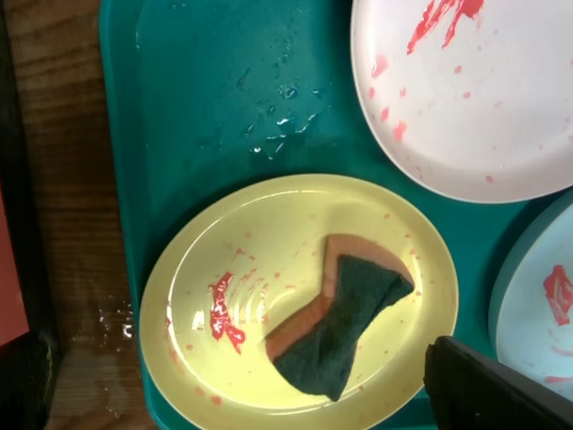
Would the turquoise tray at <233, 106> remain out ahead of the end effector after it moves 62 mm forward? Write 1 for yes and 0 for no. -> 1
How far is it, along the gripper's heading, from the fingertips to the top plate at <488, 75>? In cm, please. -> around 14.2 cm
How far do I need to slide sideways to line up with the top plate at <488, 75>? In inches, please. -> 5.1 in to the right
